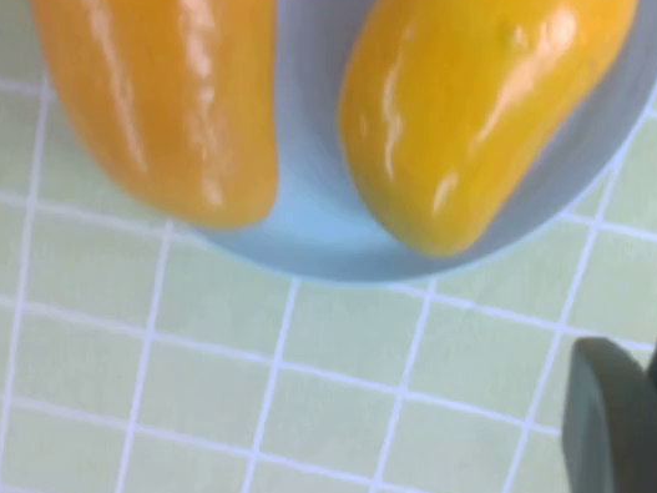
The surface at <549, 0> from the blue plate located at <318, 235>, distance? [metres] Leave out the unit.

0.11

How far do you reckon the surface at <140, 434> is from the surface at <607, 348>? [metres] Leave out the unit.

0.23

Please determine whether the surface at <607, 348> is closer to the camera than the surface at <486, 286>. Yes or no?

Yes.

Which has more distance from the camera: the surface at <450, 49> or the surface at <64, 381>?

surface at <64, 381>

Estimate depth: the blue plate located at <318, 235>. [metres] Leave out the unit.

0.27

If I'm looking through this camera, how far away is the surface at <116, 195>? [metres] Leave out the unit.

0.28

